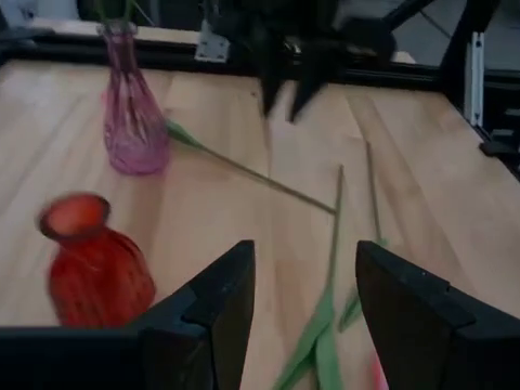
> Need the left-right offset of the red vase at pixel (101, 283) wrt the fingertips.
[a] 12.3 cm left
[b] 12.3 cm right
a
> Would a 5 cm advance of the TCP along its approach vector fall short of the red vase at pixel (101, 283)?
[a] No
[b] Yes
b
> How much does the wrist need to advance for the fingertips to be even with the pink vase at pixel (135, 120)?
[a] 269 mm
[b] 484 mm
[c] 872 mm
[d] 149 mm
a
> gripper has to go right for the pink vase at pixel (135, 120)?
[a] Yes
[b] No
b
